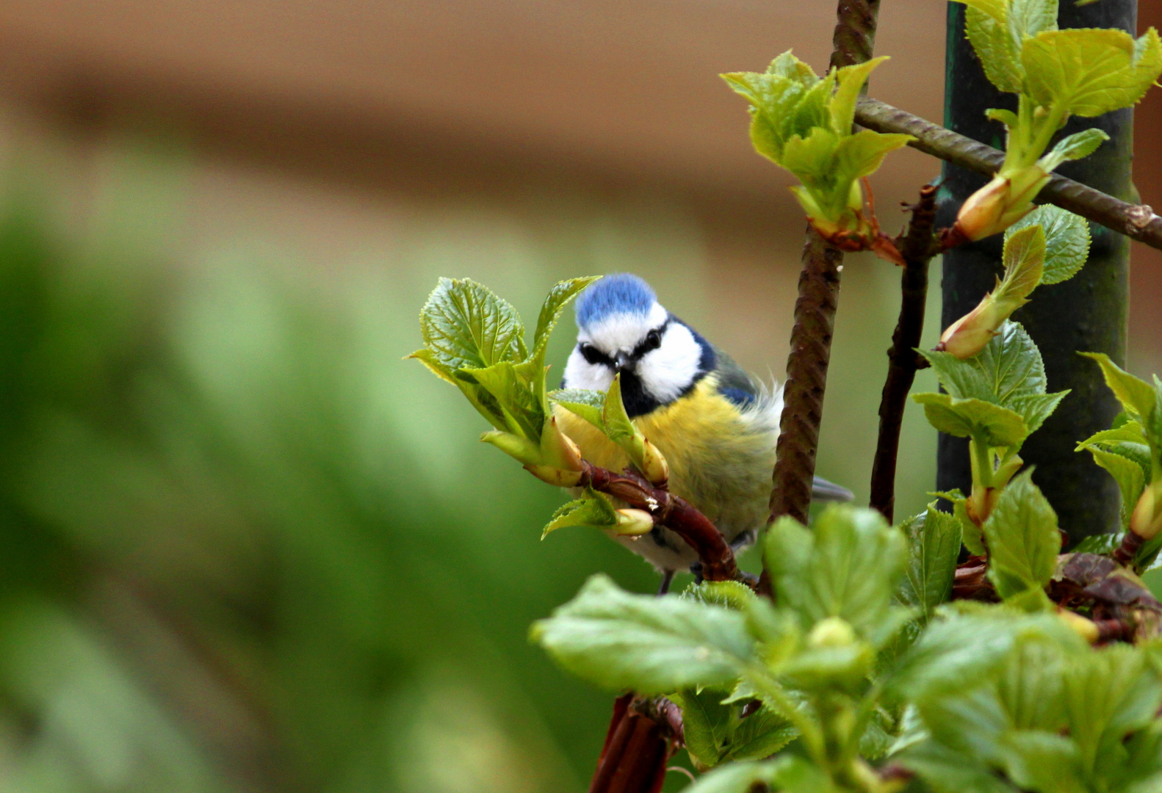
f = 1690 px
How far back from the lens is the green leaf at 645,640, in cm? Roughly 36.0 centimeters
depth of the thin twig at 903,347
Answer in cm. Roughly 44.5 centimeters
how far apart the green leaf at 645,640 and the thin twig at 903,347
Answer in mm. Roughly 129 millimeters
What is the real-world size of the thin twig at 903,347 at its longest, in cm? Roughly 8.8 centimeters
